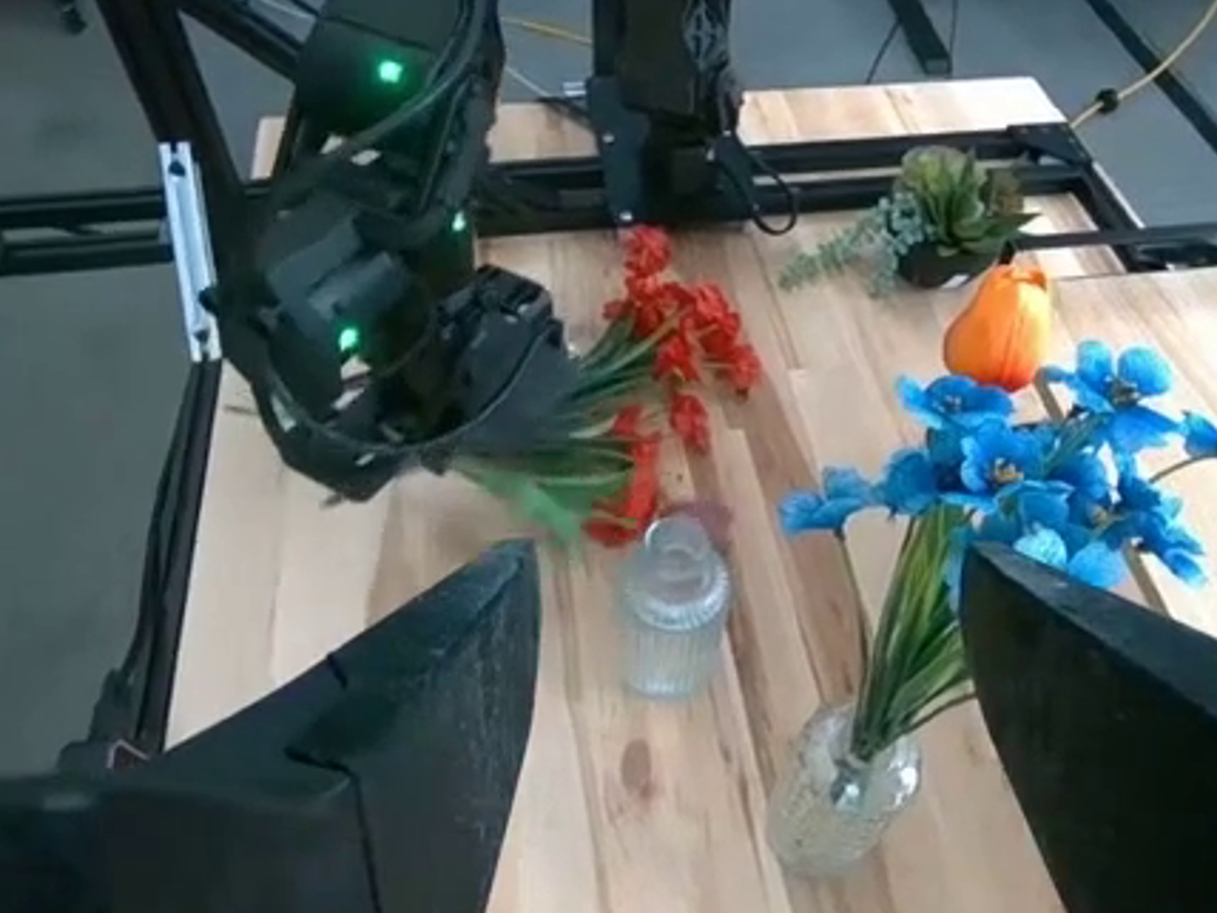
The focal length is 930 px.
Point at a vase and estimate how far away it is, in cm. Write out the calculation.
Location: (840, 800)
Edge pixels: (783, 769), (889, 825)
Apparent span = sqrt((889 - 783)^2 + (825 - 769)^2) = 120 px
Actual span ≈ 5.3 cm
Distance from the camera = focal length * actual span / apparent span = 930 * 5.3 / 120 = 41.1 cm
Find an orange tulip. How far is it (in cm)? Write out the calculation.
Location: (996, 334)
Edge pixels: (961, 311), (1049, 337)
Apparent span = sqrt((1049 - 961)^2 + (337 - 311)^2) = 92 px
Actual span ≈ 2.9 cm
Distance from the camera = focal length * actual span / apparent span = 930 * 2.9 / 92 = 29.3 cm
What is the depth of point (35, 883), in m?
0.036
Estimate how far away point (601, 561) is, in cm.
58.2
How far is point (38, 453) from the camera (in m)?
1.615
